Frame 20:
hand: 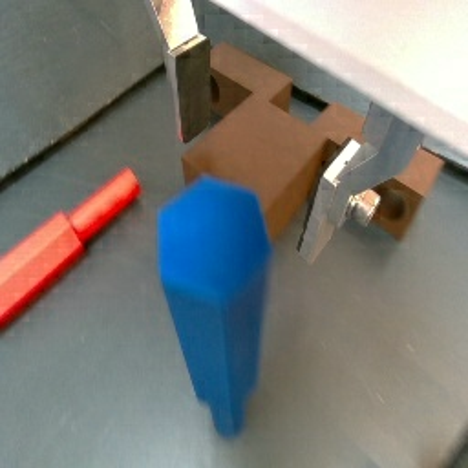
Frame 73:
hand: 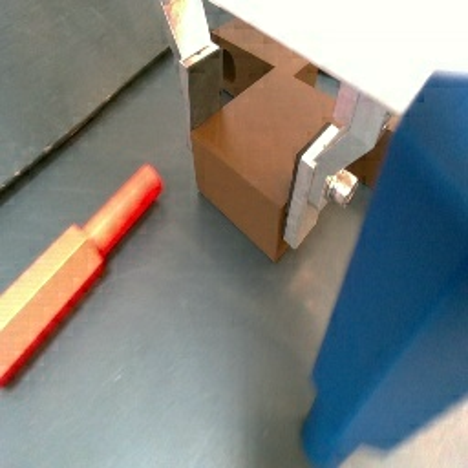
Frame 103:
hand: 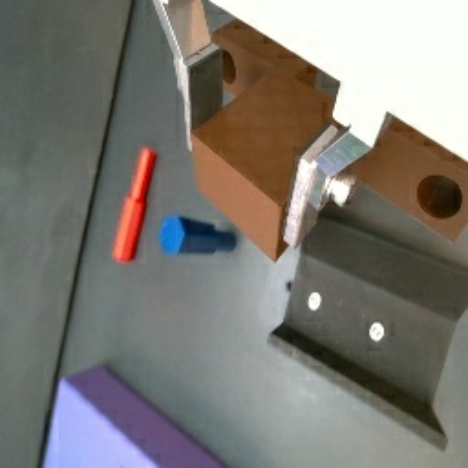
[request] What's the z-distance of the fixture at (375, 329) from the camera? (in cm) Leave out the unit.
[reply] 22.6
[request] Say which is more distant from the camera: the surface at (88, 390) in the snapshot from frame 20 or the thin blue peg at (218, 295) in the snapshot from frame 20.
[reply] surface at (88, 390) in the snapshot from frame 20
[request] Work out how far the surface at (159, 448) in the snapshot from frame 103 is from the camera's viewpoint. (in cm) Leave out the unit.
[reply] 27.5
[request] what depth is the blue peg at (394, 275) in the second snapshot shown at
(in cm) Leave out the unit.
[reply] 3.4
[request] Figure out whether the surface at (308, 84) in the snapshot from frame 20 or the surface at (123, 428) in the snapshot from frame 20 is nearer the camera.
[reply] surface at (123, 428) in the snapshot from frame 20
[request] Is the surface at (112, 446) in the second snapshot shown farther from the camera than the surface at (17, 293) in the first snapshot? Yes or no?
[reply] No
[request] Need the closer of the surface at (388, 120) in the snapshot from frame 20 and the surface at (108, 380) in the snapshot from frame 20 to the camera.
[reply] surface at (388, 120) in the snapshot from frame 20
